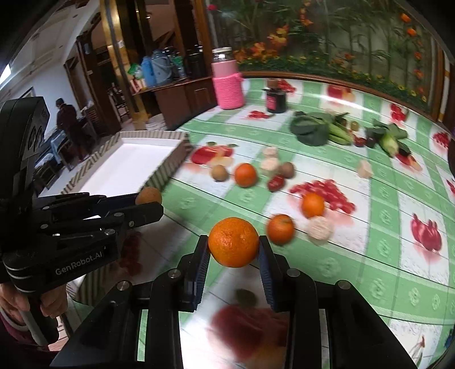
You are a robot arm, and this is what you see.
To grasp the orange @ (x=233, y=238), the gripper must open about 32 millimeters.
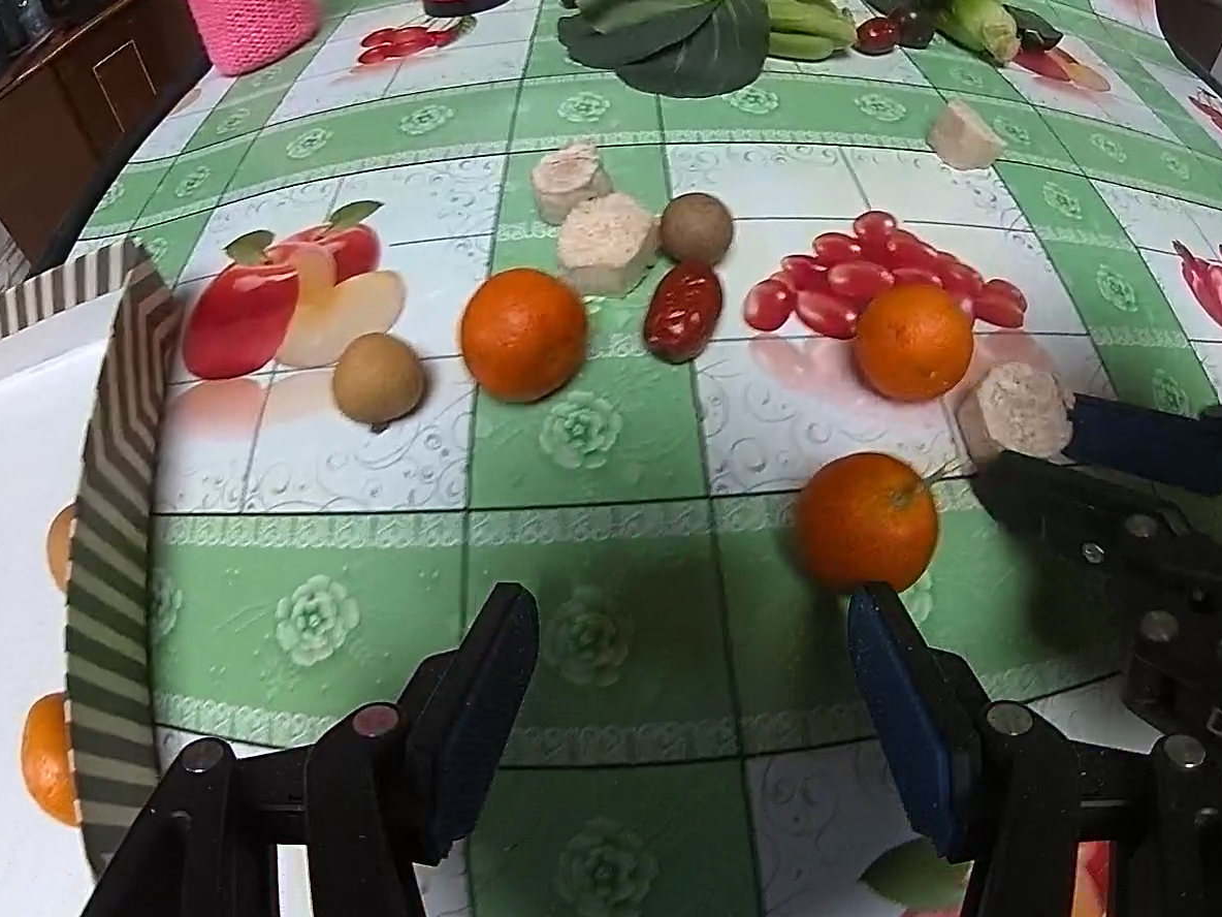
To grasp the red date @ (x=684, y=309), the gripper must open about 17 millimeters.
